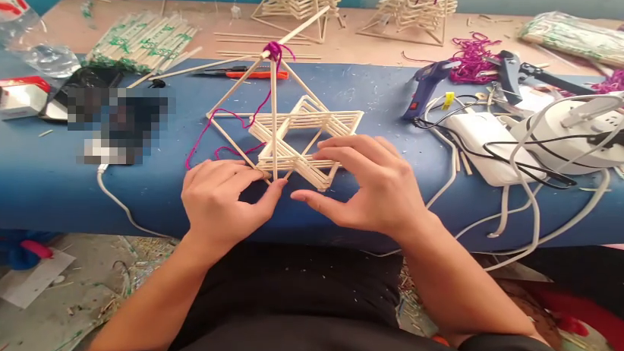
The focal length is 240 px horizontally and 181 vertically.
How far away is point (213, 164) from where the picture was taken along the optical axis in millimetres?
270

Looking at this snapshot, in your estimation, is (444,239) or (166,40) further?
(166,40)

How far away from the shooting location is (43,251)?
2.858 feet

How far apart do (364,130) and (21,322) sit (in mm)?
1588

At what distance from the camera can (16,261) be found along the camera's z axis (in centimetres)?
95.8

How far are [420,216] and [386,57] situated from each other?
44.2 centimetres

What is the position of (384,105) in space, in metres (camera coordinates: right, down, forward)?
(0.118, -0.153, 0.425)

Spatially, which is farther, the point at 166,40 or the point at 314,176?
the point at 166,40

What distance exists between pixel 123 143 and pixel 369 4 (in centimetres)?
73.4

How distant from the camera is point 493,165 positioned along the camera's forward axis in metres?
0.351

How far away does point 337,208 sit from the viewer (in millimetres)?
240

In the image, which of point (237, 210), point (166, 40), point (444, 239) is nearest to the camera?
point (237, 210)

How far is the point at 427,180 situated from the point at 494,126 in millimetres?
157

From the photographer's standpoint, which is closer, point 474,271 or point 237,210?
point 237,210

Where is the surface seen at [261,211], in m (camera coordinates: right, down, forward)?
(-0.057, 0.053, 0.265)

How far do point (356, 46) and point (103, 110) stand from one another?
1.624 feet

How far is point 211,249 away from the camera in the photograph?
259 mm

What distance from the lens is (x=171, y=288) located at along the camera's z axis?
0.265 m

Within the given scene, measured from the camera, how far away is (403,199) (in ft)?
0.787

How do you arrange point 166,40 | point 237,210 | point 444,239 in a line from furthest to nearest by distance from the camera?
point 166,40 > point 444,239 > point 237,210

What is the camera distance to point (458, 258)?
0.918 feet

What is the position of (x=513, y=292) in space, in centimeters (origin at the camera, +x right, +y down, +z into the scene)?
(69.4, 54.6, 94.5)

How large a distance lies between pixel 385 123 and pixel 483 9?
23.14 inches
